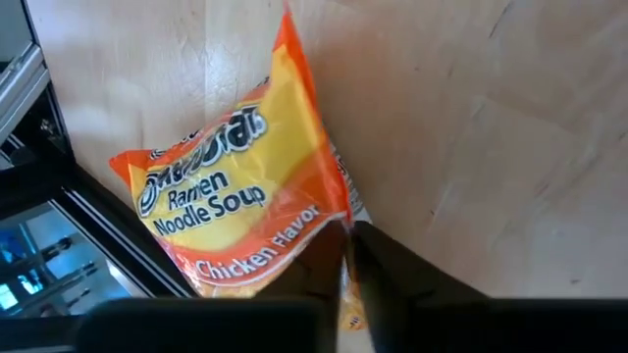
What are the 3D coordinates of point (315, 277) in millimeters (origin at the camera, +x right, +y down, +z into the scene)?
(0, 20, 65)

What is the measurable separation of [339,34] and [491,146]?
62 millimetres

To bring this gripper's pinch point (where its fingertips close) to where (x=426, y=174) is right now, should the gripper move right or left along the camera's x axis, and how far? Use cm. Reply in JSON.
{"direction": "right", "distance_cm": 2.9}

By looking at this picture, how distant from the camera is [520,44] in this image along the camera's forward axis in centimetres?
8.2

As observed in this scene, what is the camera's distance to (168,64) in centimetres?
16.6

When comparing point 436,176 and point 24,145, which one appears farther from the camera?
point 24,145

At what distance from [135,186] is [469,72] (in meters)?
0.156

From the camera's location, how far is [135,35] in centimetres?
17.1

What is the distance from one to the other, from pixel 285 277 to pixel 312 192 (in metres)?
0.046

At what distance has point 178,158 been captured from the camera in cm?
14.8

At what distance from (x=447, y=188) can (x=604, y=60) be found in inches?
2.08

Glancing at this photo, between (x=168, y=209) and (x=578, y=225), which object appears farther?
(x=168, y=209)

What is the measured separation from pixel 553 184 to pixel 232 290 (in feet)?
0.418

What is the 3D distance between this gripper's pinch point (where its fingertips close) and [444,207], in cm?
3.7

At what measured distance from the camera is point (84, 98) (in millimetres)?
239

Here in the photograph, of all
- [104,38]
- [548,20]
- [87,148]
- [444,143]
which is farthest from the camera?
[87,148]

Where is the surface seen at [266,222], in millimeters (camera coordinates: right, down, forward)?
(-19, 17, 120)

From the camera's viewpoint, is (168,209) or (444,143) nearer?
(444,143)

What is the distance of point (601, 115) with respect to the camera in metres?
0.080

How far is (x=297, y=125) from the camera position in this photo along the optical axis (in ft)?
0.334

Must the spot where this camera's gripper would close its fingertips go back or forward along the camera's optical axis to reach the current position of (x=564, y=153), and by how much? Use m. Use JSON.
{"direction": "back", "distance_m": 0.022}

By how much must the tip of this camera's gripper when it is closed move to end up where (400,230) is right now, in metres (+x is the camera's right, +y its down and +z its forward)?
(0.024, 0.003, 0.020)

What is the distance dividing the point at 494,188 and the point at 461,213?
1.5cm

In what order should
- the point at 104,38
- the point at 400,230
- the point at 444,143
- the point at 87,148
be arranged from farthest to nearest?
the point at 87,148 → the point at 104,38 → the point at 400,230 → the point at 444,143

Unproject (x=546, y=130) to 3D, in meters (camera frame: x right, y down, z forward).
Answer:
(0.064, -0.013, 0.087)

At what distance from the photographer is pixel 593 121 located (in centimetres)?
8.1

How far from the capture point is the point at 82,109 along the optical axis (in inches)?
9.85
